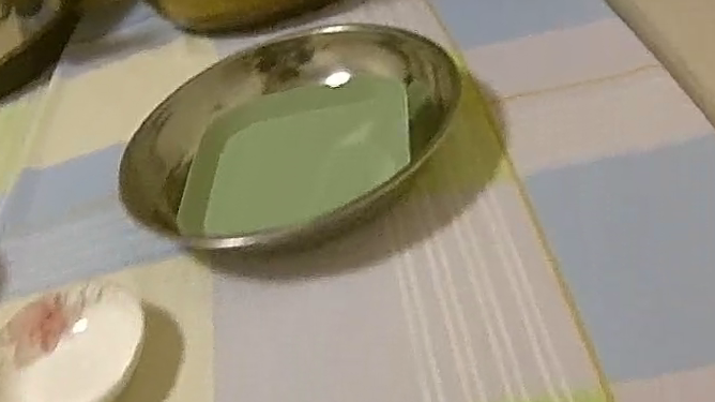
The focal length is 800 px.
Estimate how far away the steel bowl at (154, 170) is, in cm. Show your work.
Real size ≈ 20.8 cm
Edges: (134, 219), (453, 60)
Size in pixels = √((453 - 134)² + (219 - 60)²) = 356 px
Depth = focal length × real size / size in pixels = 800 × 20.8 / 356 = 46.7 cm
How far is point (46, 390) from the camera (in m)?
0.420
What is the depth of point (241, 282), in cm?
43.1
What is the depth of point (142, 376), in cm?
40.5
